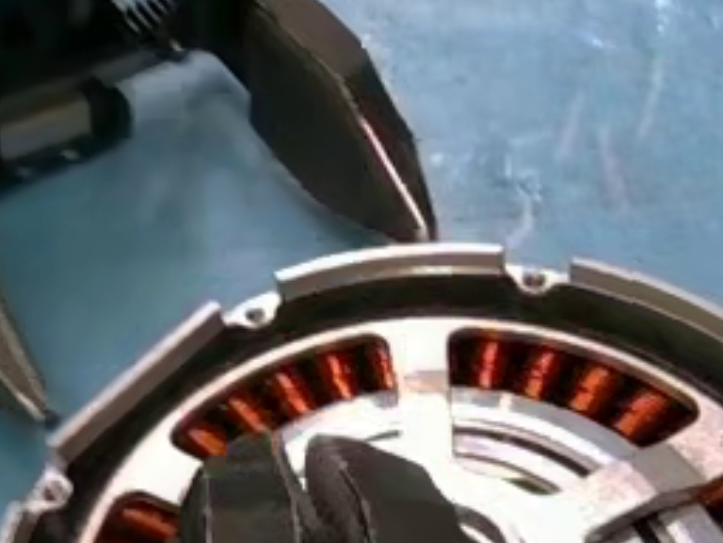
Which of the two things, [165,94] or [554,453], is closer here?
[554,453]

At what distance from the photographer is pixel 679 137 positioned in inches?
8.65

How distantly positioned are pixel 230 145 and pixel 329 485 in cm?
14.7

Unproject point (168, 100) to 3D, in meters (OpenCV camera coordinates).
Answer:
(-0.042, -0.036, 0.240)

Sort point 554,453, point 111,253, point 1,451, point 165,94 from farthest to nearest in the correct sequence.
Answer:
1. point 165,94
2. point 111,253
3. point 1,451
4. point 554,453

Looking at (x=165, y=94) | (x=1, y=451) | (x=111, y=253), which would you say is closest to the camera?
(x=1, y=451)

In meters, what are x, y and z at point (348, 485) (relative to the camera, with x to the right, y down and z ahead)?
(-0.001, 0.016, 0.085)

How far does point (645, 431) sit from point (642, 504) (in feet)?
0.036

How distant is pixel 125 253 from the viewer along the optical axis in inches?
8.12

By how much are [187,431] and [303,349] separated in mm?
17

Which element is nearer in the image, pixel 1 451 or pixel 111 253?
pixel 1 451

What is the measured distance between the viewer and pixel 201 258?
0.204 meters

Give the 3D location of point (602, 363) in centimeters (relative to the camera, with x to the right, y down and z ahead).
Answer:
(2.6, 1.1, 13.0)

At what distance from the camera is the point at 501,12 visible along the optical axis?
254 mm

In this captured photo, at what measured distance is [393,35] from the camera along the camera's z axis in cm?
25.0

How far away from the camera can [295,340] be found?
5.36 inches

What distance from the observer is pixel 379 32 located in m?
0.251

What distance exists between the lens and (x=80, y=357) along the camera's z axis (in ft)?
0.616

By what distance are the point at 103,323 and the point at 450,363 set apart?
83mm

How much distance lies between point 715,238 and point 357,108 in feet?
0.212

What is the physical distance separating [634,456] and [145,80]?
15.8cm

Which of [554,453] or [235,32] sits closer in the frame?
[554,453]

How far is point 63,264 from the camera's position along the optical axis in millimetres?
205
